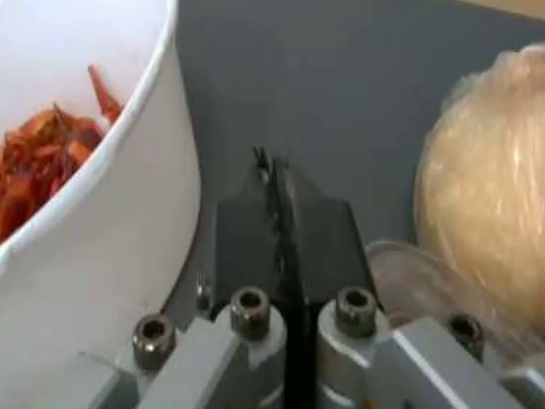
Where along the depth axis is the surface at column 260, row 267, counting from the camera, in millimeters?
106 mm.

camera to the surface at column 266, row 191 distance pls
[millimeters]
128 mm.

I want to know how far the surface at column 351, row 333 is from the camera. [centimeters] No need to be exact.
9 cm.

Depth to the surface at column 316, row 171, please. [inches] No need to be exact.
11 in.

